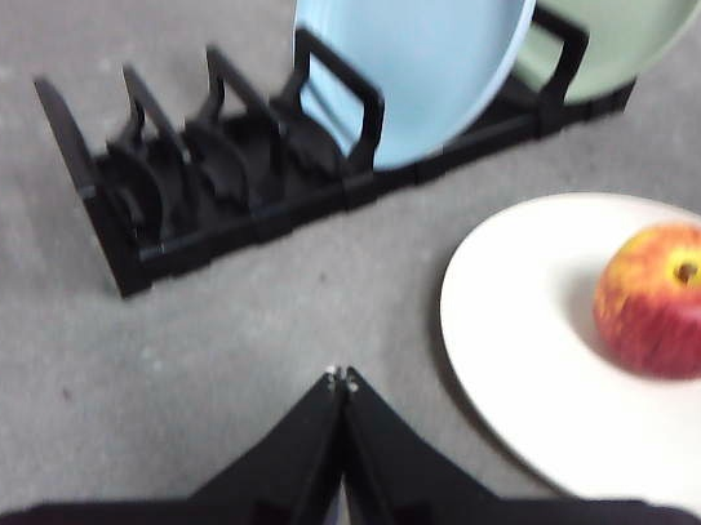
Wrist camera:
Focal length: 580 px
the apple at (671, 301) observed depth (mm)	266
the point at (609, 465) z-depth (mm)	268
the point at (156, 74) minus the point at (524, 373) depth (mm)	201
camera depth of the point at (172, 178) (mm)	374
